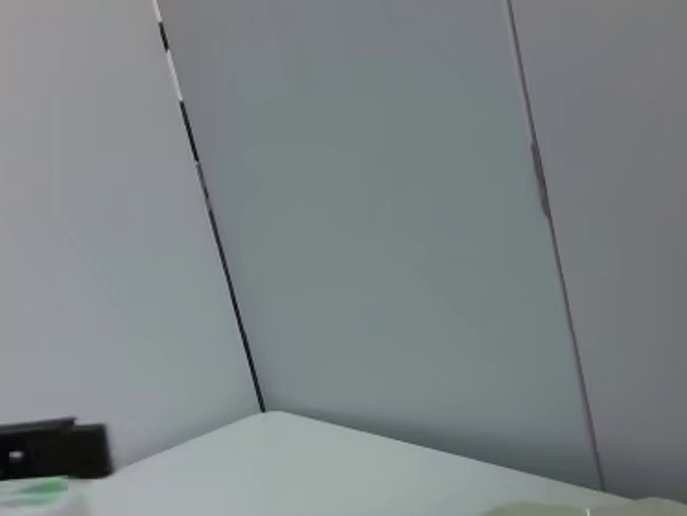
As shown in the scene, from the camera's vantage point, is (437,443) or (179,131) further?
(179,131)

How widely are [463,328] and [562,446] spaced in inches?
4.21

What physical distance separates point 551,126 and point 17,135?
45.1cm

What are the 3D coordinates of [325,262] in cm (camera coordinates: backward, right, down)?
(-88.3, -1.5, 0.4)

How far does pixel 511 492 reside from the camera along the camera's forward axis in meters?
0.698

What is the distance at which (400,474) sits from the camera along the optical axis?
775mm

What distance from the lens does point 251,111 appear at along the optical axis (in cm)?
90.3

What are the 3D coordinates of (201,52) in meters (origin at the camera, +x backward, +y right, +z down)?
(-0.936, -0.117, -0.169)

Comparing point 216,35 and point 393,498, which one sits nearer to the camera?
point 393,498

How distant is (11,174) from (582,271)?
470 mm

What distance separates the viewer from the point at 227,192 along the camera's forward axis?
97.2 cm

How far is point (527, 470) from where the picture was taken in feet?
2.497

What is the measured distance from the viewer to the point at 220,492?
2.696 ft

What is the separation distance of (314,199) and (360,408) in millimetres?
176

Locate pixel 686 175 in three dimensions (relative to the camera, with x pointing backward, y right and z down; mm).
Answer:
(-588, 181, -43)

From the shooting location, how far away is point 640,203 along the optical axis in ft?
2.024

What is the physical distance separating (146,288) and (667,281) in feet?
1.614

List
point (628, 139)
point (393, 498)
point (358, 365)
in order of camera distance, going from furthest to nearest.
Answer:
1. point (358, 365)
2. point (393, 498)
3. point (628, 139)

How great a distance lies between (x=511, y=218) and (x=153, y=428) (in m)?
0.416

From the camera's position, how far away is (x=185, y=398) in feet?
3.230

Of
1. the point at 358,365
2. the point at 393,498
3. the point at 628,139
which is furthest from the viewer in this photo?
the point at 358,365

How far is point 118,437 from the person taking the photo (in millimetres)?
948

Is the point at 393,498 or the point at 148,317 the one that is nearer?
the point at 393,498
